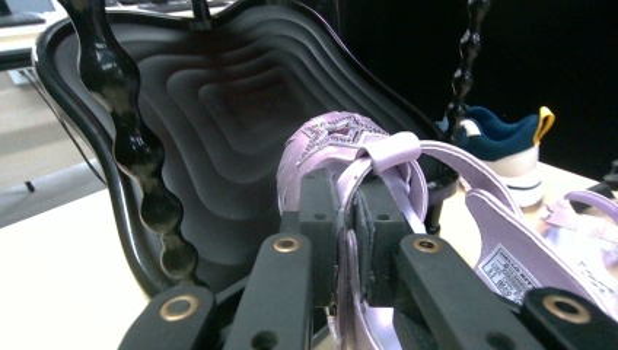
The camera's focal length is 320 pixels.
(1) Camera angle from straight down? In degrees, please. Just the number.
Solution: 56
